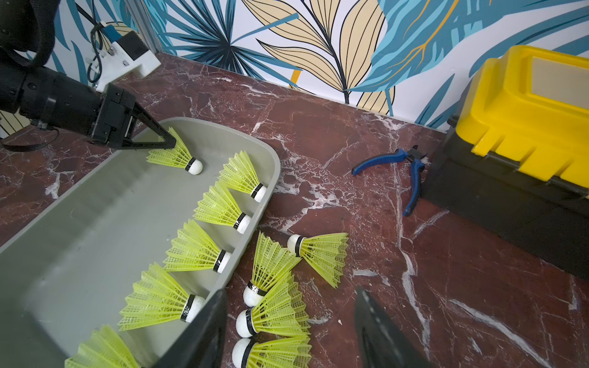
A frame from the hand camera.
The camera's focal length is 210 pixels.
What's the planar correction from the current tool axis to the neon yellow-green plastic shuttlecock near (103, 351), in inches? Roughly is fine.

left 7 inches, down 5 inches

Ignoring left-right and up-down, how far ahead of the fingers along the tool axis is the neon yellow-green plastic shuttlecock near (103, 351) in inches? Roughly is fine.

2 inches

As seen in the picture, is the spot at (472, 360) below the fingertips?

yes

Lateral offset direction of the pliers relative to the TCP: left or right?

right

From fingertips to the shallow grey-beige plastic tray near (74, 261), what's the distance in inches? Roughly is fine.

14 inches

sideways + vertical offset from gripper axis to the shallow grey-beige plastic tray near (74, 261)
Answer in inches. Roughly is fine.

left 12 inches, down 5 inches

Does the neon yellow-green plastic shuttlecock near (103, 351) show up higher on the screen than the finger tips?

no

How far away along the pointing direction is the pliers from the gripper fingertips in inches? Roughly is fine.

12 inches

